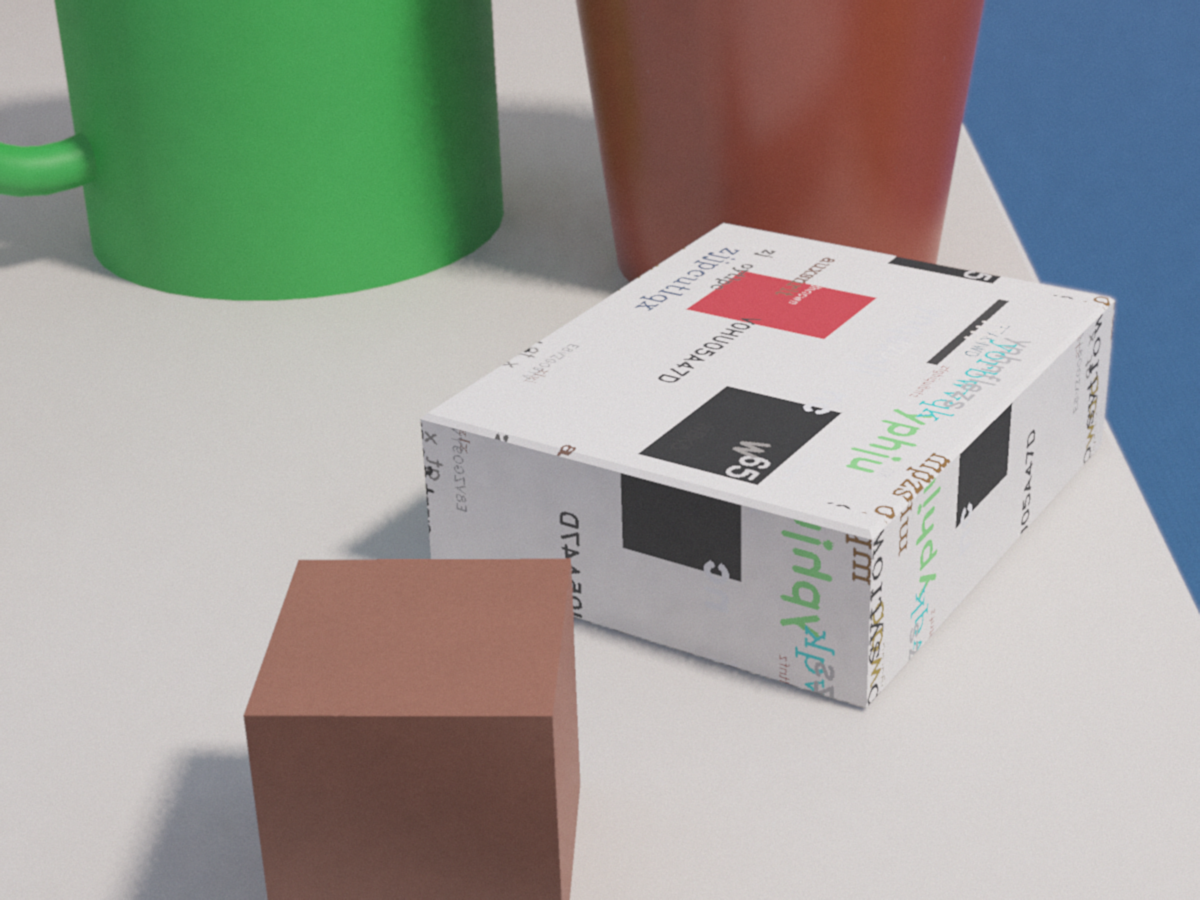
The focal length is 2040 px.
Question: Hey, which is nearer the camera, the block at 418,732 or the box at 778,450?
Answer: block

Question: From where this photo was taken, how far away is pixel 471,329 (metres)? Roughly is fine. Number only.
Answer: 0.38

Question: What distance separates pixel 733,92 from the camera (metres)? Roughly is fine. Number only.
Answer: 0.36

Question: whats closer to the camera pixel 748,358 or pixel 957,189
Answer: pixel 748,358

